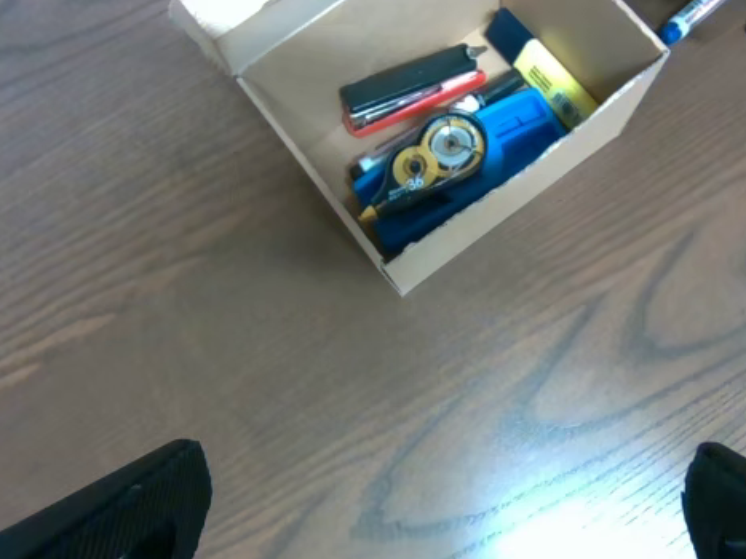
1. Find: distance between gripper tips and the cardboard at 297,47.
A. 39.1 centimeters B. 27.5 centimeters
B. 27.5 centimeters
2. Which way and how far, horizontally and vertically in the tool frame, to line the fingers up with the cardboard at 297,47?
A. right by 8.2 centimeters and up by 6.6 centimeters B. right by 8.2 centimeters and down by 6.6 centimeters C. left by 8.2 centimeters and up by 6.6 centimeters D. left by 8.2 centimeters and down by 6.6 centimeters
C. left by 8.2 centimeters and up by 6.6 centimeters
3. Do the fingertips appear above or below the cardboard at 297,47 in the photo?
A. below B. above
A. below
